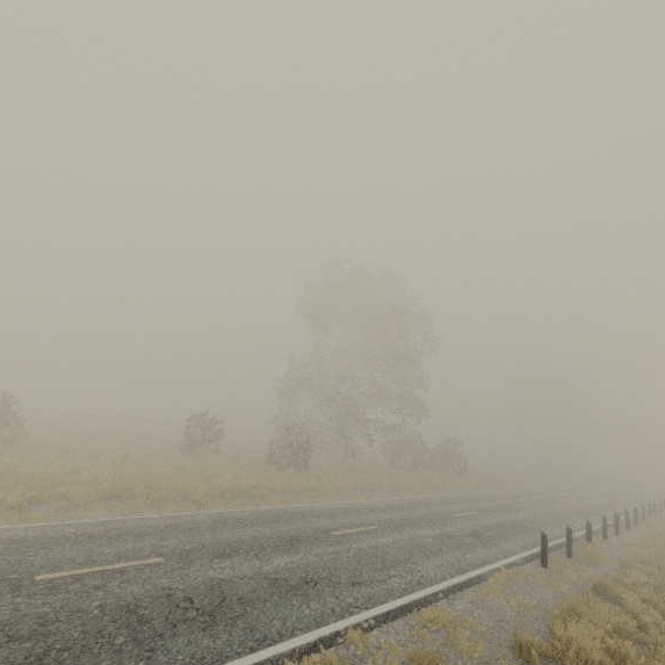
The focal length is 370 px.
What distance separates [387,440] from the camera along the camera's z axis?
32072mm

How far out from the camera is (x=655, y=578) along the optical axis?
1089cm

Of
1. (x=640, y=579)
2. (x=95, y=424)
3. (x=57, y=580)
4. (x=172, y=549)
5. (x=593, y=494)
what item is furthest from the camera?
(x=95, y=424)

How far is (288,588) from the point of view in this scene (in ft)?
24.3

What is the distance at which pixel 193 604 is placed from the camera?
249 inches

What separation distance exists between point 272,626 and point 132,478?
12.3 m

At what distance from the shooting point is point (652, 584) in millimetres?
10960

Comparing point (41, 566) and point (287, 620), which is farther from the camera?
point (41, 566)

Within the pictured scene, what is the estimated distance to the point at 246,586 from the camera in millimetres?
7214

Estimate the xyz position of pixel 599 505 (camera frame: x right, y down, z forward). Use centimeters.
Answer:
(1900, 1243, 2624)

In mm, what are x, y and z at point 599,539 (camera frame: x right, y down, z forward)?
(11962, 9338, 16475)

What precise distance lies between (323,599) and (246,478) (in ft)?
43.2

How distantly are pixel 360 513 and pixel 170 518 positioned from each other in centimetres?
709

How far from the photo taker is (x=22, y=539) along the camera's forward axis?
8.08 metres

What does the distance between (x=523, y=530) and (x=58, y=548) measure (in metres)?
16.2

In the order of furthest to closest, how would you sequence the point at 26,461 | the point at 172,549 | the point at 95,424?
the point at 95,424
the point at 26,461
the point at 172,549

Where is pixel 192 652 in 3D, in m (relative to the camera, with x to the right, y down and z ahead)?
(-2.01, 4.61, 5.16)

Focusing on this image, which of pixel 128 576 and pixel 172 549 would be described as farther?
pixel 172 549

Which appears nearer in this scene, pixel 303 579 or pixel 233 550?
pixel 303 579

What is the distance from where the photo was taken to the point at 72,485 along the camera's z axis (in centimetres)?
1288

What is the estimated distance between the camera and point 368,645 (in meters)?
6.13
